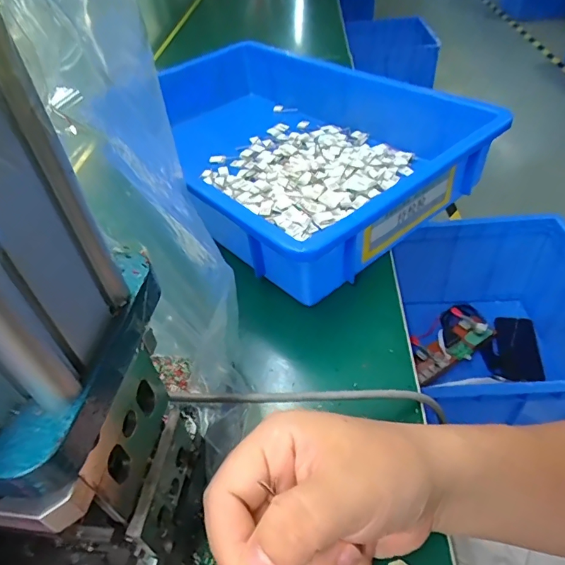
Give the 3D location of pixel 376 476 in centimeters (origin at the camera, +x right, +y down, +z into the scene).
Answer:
(4.0, 8.1, 18.9)

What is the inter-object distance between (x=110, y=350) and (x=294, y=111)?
21.60 inches

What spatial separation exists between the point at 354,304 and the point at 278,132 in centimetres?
31.1

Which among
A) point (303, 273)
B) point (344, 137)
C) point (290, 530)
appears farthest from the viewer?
point (344, 137)

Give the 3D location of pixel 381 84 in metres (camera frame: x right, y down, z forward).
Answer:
(0.110, -0.222, 0.503)

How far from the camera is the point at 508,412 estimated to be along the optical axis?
0.671 m

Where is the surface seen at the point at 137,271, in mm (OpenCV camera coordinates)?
(-55, -4, 172)

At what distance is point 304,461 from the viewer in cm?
20.0

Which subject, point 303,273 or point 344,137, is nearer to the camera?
point 303,273

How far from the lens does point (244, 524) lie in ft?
0.617

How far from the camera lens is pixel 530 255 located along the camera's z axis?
959 mm

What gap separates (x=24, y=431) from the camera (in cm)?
12.8

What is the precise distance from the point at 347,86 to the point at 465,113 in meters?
0.150

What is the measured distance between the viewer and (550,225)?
922 millimetres

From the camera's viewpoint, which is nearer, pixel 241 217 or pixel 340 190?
pixel 241 217

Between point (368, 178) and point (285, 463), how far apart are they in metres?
0.350

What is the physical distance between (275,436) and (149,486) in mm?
64

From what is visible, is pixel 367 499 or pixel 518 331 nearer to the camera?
pixel 367 499

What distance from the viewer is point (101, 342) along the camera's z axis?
14.8 centimetres

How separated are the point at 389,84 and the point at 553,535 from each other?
0.436 meters

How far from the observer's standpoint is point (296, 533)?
0.162 meters

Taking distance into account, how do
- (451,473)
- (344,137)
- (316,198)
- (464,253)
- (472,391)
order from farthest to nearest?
1. (464,253)
2. (472,391)
3. (344,137)
4. (316,198)
5. (451,473)

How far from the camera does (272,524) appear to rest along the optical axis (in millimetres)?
167
